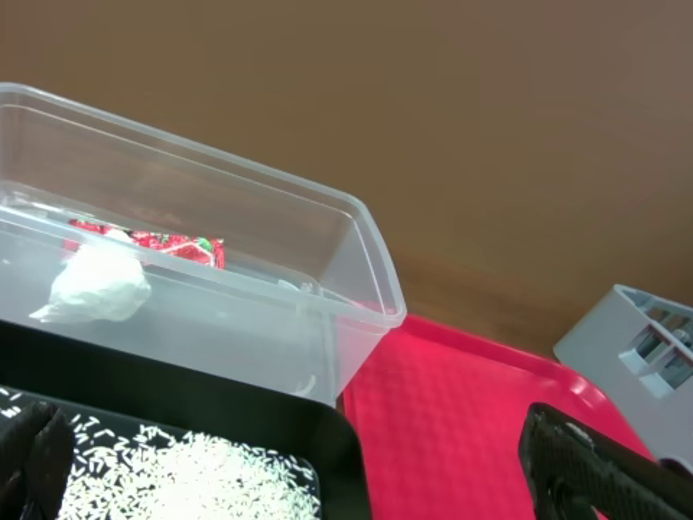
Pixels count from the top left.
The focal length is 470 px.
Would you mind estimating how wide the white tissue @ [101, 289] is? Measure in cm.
5 cm.
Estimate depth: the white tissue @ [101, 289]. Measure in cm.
26 cm.
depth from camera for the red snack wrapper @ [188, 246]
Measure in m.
0.42 m.
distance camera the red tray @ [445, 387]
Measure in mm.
411 mm.
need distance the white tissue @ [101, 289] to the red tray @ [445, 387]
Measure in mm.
299 mm.
